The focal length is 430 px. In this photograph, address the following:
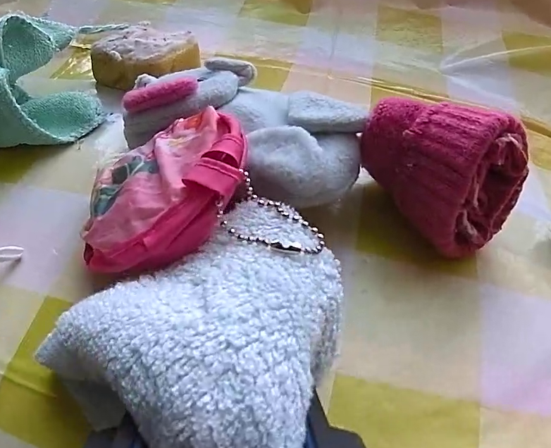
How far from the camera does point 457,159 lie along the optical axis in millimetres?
148

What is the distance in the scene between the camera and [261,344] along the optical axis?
9.3 centimetres

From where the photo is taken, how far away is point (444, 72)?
30.2cm

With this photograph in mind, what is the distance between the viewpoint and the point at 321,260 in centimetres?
12.5

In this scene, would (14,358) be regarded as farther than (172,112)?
No

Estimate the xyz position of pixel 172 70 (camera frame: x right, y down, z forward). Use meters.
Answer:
(-0.060, -0.095, 0.248)

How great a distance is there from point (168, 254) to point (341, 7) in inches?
11.98

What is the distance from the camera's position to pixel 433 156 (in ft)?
0.512

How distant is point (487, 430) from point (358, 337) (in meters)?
0.059

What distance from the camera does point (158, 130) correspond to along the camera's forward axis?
0.607ft

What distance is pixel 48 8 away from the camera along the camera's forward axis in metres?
0.314

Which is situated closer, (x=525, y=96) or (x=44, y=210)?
(x=44, y=210)

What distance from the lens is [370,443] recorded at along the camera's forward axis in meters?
0.121

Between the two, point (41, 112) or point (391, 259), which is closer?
point (391, 259)

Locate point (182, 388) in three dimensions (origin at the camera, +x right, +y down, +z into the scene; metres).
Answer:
(-0.019, 0.034, 0.084)

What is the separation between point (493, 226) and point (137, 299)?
147 mm

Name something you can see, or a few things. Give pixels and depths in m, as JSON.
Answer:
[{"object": "pink floral pouch", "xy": [164, 192], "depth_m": 0.137}, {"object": "tan sponge", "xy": [143, 51], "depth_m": 0.241}, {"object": "yellow-checked plastic cloth", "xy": [467, 425], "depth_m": 0.127}, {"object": "rolled magenta knit", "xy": [446, 171], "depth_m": 0.153}, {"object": "pale-blue plush toy", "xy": [277, 129], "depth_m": 0.165}, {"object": "fluffy pale-blue cloth", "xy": [213, 340], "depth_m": 0.092}]

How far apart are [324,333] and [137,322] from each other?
0.159 feet
